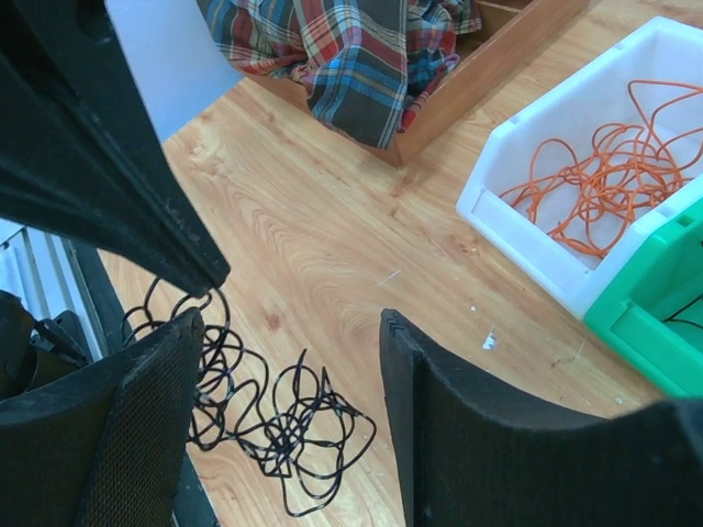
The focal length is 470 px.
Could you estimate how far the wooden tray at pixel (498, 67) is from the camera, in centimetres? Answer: 45.0
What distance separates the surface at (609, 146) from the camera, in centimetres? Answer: 38.1
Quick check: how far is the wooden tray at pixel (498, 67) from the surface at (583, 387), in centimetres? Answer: 29.8
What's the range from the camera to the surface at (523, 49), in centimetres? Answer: 45.9
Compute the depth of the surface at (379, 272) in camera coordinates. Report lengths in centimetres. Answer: 39.4
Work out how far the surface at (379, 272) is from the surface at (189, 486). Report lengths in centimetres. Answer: 22.2
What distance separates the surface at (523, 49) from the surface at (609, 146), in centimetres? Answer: 14.1
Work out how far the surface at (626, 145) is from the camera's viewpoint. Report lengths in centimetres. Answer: 38.3
